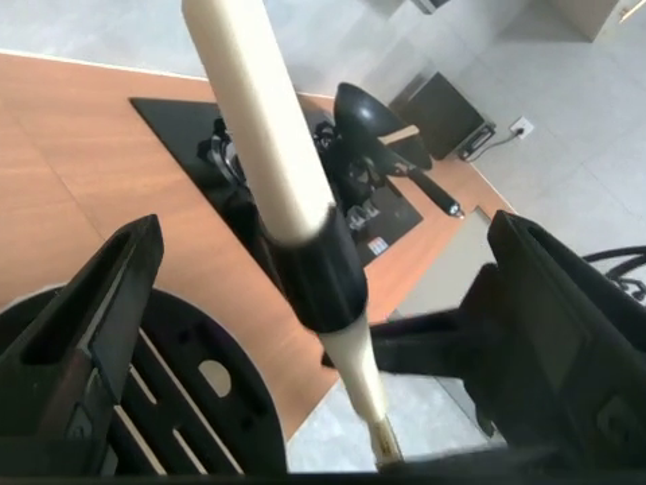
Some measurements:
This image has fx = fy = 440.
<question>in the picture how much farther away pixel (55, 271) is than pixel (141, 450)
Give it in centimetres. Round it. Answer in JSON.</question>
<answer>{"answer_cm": 23}</answer>
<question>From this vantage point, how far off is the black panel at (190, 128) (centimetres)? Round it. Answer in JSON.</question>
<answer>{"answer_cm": 71}</answer>
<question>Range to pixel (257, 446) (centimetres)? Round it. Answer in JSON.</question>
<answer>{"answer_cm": 19}</answer>
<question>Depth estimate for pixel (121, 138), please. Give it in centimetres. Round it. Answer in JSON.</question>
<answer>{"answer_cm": 57}</answer>
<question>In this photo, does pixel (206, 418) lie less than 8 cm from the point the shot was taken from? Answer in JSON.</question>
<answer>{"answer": false}</answer>
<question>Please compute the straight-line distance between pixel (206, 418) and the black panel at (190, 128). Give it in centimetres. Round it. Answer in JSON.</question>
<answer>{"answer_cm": 61}</answer>
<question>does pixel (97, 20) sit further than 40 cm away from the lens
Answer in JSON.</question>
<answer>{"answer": true}</answer>
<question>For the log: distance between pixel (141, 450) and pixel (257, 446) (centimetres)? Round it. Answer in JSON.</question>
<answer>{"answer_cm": 5}</answer>
